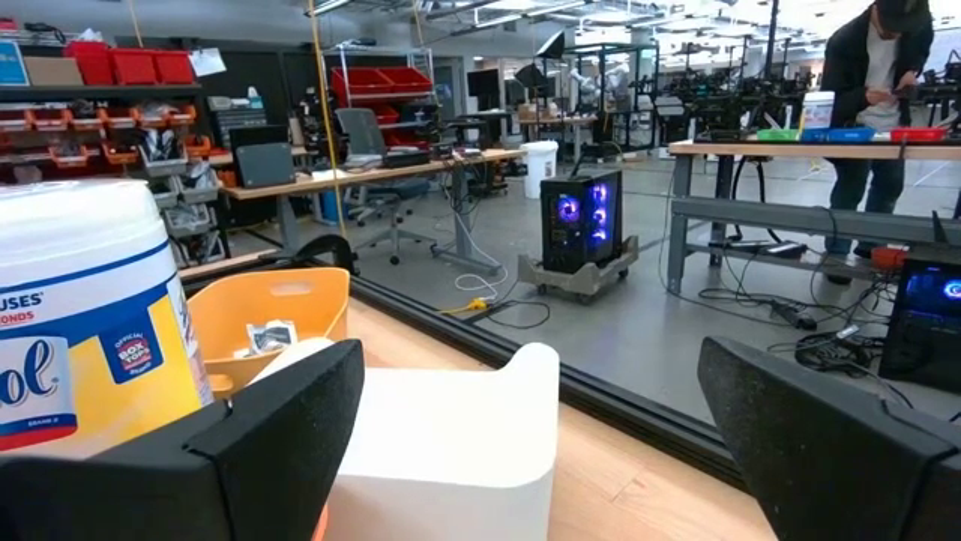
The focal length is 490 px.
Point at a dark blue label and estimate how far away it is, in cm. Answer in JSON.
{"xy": [131, 346], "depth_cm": 16.7}
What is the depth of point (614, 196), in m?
2.95
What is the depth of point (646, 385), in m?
1.88
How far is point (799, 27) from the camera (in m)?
3.63
